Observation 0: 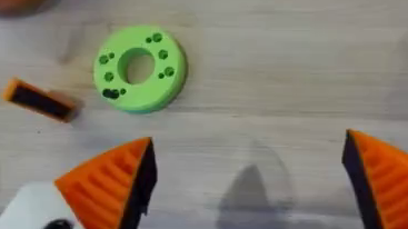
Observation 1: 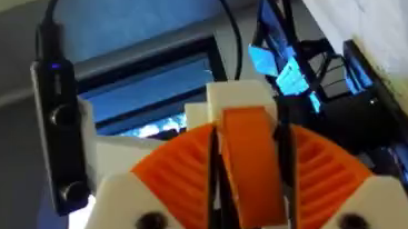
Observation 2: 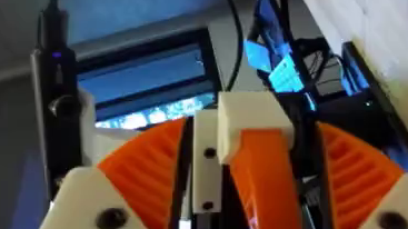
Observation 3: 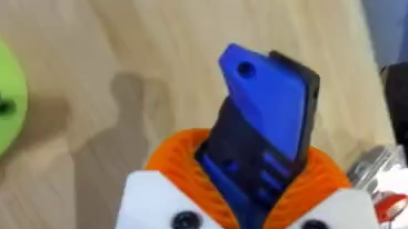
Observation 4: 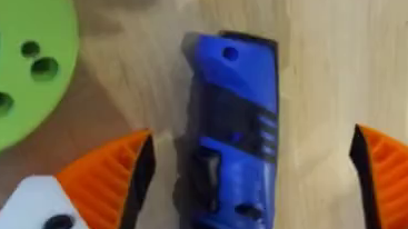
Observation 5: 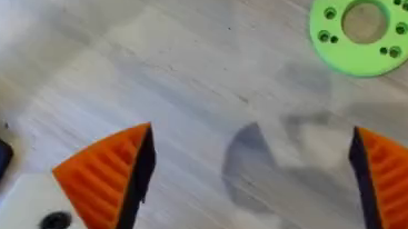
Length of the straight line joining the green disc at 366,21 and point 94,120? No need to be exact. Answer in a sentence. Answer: The distance of the green disc at 366,21 from point 94,120 is about 270 mm.
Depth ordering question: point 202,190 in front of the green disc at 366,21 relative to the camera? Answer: nope
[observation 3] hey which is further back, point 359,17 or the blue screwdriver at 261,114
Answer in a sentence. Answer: Comparing point 359,17 with the blue screwdriver at 261,114, the object at greater depth is point 359,17.
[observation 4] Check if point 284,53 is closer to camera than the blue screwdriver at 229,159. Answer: nope
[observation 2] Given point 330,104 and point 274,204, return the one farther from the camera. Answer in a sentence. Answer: Of the pair point 330,104 and point 274,204, the one farther out is point 330,104.
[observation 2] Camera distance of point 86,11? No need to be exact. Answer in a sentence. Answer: Seen from the camera, point 86,11 lies at a depth of 3727 mm.
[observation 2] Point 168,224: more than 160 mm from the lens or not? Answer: nope
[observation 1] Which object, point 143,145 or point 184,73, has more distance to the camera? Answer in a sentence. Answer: Between point 143,145 and point 184,73, the greater distance from the camera belongs to point 184,73.
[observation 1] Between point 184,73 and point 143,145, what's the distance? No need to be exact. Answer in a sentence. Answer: Measured point to point, point 184,73 and point 143,145 are 3612 mm apart.
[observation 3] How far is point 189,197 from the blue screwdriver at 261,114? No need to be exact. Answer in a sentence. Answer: The blue screwdriver at 261,114 lies at a distance from point 189,197 of about 48 mm.
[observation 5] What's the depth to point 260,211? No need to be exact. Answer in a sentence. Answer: Point 260,211 is at a depth of 368 mm.
